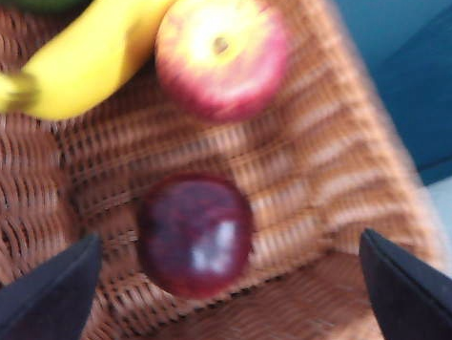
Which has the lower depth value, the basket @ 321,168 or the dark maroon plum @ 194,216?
dark maroon plum
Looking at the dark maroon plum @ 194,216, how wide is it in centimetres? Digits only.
5.2
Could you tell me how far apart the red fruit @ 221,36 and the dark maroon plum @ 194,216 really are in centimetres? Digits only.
8.9
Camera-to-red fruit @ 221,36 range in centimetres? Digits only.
21.5
